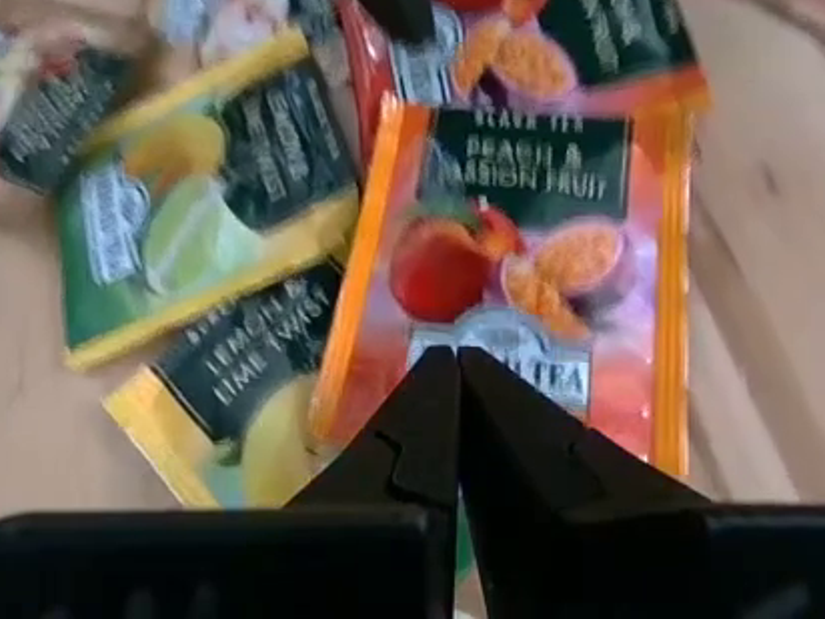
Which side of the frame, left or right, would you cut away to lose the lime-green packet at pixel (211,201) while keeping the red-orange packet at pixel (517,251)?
left
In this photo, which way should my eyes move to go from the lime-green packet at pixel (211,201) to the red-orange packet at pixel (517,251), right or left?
right
